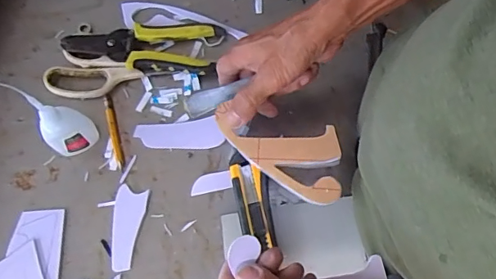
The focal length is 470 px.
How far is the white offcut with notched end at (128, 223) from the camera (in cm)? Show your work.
Edges: (134, 192), (113, 271)
Real size parallel to the image plane ≈ 8.1 cm
Size in pixels = √((134 - 113)² + (271 - 192)²) = 82 px
Distance = focal length × real size / size in pixels = 470 × 8.1 / 82 = 46.4 cm
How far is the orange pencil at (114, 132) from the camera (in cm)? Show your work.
Edges: (106, 94), (122, 170)
Real size parallel to the image plane ≈ 8.3 cm
Size in pixels = √((122 - 106)² + (170 - 94)²) = 78 px
Distance = focal length × real size / size in pixels = 470 × 8.3 / 78 = 50.0 cm
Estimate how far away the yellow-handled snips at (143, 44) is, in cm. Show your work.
Edges: (60, 40), (223, 41)
Real size parallel to the image plane ≈ 18.6 cm
Size in pixels = √((223 - 60)² + (41 - 40)²) = 163 px
Distance = focal length × real size / size in pixels = 470 × 18.6 / 163 = 53.6 cm
